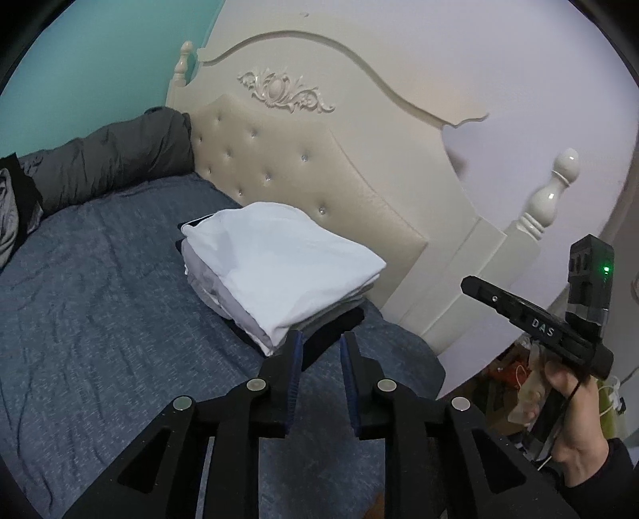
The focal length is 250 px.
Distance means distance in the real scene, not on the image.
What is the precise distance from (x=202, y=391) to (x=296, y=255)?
0.915 ft

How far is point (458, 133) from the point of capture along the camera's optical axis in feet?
1.401

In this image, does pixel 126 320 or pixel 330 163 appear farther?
pixel 330 163

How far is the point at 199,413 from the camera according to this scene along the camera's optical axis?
6.4 cm

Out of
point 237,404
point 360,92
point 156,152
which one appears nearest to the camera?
point 237,404

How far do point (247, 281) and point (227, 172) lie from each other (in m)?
0.557

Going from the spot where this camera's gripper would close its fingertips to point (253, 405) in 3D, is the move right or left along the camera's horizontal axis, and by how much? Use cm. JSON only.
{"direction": "left", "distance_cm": 2.2}

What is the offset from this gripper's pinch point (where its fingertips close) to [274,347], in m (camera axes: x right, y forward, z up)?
(-0.064, 0.204, -0.070)

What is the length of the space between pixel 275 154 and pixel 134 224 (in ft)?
1.509

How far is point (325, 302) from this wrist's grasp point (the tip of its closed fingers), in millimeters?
207

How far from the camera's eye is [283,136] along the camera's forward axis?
563 millimetres

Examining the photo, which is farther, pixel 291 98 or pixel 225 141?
pixel 225 141

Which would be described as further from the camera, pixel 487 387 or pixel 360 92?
pixel 487 387

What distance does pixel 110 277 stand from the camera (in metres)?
0.419

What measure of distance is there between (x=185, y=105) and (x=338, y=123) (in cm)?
74.3

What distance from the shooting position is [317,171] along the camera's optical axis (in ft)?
1.819

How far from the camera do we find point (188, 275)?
0.487 meters

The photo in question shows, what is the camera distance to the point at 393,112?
0.414 metres

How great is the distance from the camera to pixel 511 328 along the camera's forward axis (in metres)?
0.506

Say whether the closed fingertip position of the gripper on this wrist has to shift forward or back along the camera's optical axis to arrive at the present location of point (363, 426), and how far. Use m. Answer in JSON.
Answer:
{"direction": "back", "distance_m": 0.065}

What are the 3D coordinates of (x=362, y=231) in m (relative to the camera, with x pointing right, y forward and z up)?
(0.094, 0.553, 0.094)

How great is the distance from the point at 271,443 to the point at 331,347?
22.4 centimetres

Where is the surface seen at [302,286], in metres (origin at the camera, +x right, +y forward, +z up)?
(-0.025, 0.340, -0.019)

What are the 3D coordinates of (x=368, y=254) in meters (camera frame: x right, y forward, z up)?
(0.084, 0.430, 0.031)

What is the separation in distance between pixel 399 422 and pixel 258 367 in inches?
15.53

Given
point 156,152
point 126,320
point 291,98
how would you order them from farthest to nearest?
point 156,152 > point 291,98 > point 126,320

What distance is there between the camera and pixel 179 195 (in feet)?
2.310
